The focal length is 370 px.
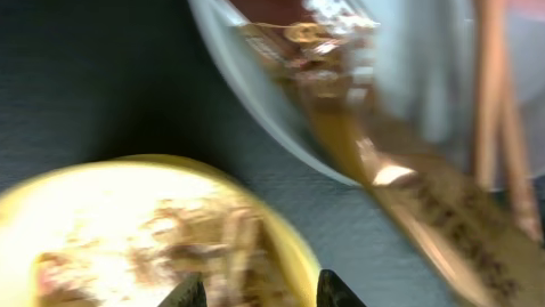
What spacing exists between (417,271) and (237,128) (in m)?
0.112

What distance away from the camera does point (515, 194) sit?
140 millimetres

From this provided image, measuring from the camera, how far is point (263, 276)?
0.134 meters

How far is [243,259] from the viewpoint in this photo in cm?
13.5

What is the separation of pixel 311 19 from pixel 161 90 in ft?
0.204

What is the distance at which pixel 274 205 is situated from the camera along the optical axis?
159 millimetres

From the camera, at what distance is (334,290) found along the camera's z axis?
79mm

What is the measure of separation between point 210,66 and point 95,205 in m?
0.067

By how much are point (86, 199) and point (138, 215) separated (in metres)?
0.019

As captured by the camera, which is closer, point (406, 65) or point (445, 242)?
point (445, 242)

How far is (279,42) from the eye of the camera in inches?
4.67

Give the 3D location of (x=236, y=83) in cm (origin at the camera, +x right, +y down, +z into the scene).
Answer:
(-1.2, -2.3, 12.0)

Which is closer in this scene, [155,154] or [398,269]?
[155,154]

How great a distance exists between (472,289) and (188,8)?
13.3 centimetres

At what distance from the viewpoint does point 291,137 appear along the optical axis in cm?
12.8

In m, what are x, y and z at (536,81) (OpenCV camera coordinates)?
(0.109, -0.030, 0.154)

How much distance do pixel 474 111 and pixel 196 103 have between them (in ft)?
0.328

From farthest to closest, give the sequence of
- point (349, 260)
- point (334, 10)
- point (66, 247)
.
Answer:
point (349, 260), point (66, 247), point (334, 10)

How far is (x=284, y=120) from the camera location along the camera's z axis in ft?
0.424

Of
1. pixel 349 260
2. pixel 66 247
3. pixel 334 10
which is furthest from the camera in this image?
pixel 349 260

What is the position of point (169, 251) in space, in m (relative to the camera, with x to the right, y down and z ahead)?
(-0.039, 0.037, 0.140)

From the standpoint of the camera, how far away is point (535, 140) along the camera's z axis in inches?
5.92

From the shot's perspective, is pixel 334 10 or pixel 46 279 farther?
pixel 46 279
